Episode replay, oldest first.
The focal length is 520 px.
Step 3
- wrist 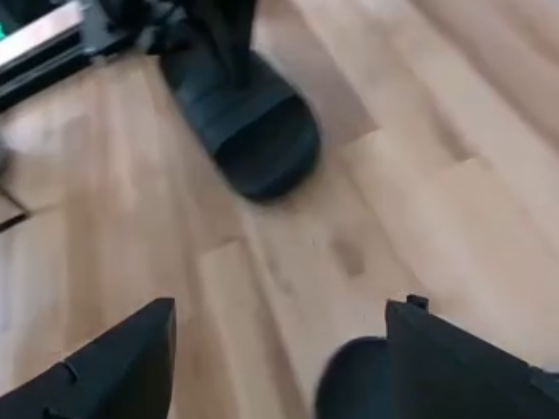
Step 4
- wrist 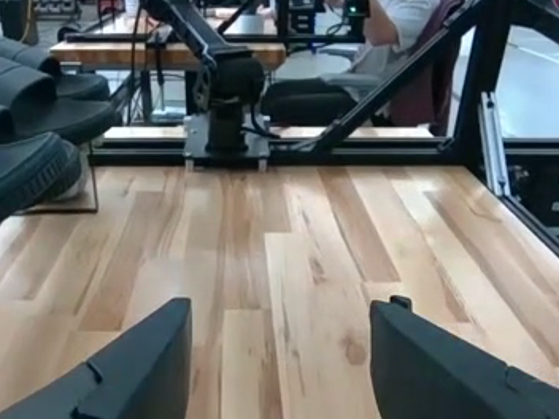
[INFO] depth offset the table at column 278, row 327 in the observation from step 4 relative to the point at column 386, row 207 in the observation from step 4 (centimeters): -23.0
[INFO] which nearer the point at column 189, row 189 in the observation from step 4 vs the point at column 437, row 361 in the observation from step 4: point at column 437, row 361 in the observation from step 4
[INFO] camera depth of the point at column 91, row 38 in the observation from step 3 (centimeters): 63.9
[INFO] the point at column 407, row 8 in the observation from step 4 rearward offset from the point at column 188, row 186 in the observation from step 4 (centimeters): 130.7
